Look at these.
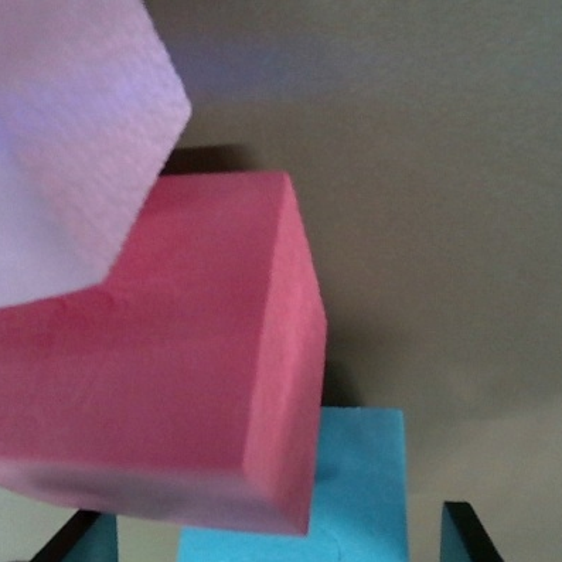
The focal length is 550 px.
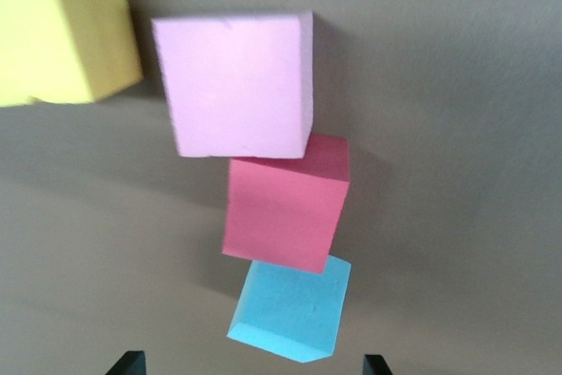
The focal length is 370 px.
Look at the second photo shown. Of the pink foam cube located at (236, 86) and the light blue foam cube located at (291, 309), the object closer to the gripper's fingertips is the light blue foam cube.
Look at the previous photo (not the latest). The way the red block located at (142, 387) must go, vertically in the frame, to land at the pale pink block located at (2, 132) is up.
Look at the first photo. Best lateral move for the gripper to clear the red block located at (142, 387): right.
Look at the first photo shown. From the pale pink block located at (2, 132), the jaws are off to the right as seen in the photo.
